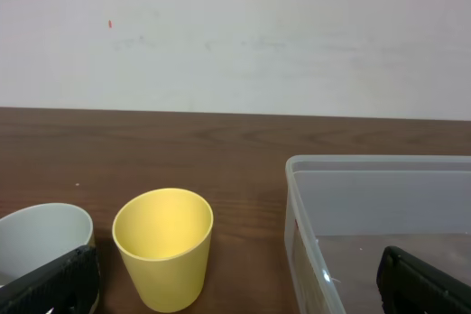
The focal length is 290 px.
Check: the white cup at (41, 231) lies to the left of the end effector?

yes

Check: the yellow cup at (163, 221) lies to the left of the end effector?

yes

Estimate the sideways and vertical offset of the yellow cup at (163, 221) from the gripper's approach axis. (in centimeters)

Move 6.2 cm left and 9.1 cm down.

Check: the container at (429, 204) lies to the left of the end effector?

no

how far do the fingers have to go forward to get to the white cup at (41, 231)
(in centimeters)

I'd say 11.5 cm.

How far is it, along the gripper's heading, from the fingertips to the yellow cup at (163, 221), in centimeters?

13.6 cm forward.

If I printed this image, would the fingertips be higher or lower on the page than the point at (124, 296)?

The fingertips are higher in the image.

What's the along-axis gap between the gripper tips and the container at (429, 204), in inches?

Estimated 7.6 in.

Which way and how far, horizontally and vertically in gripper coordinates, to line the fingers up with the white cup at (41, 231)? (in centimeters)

To line the gripper up with the white cup at (41, 231) in its own frame, it should move 15.8 cm left and 8.6 cm down.

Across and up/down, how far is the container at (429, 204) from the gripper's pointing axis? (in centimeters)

The gripper should go 21.3 cm right and 11.3 cm down.

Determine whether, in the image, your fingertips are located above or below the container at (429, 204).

The fingertips appear below the container at (429, 204) in the image.

